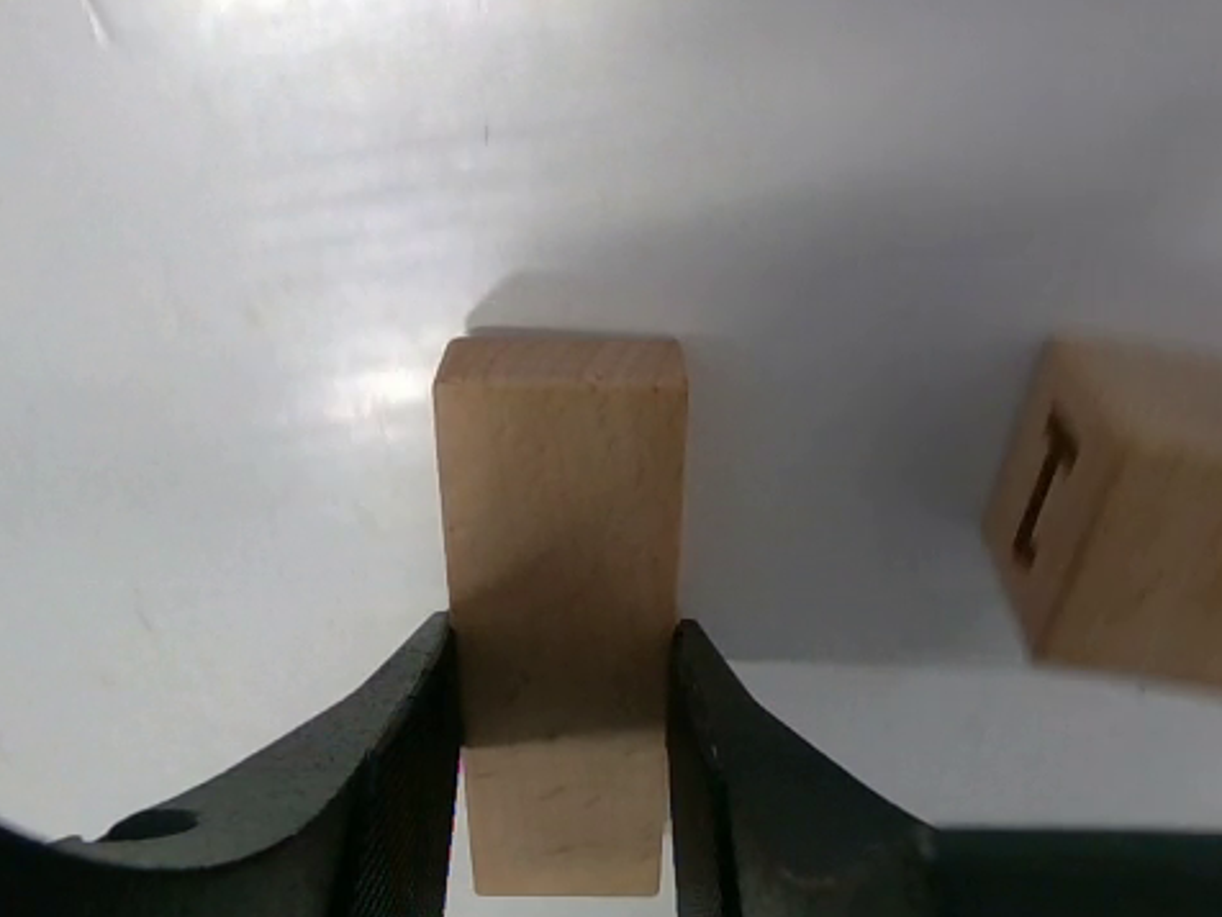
Packing a shelf left to right in the order shown in the photo, does the light tan block at x=555, y=430 go in before or after the tan cube at x=1195, y=517? before
Which would survive longer if the image were gradually cropped from the right: the light tan block at x=555, y=430 or the tan cube at x=1195, y=517? the light tan block
